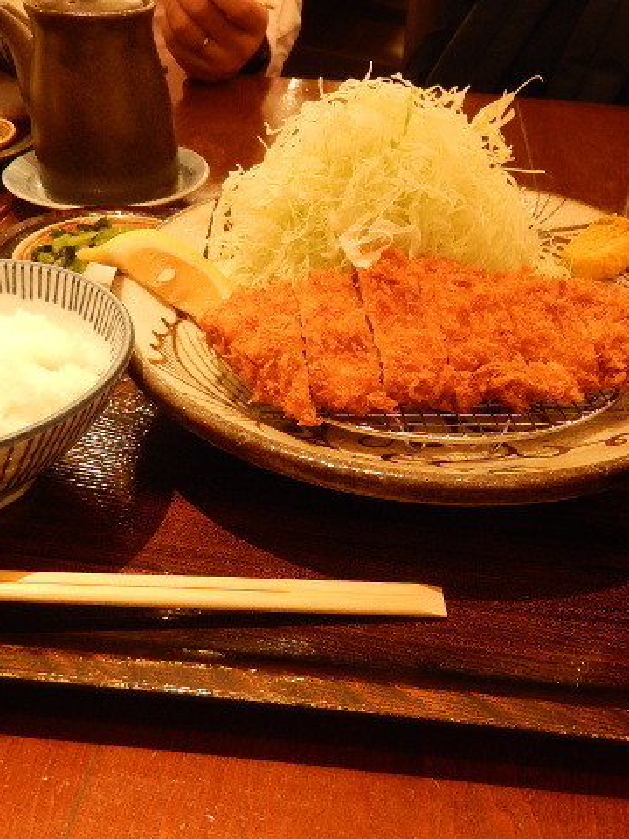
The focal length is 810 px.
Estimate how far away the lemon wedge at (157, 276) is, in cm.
32.1
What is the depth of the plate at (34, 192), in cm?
50.0
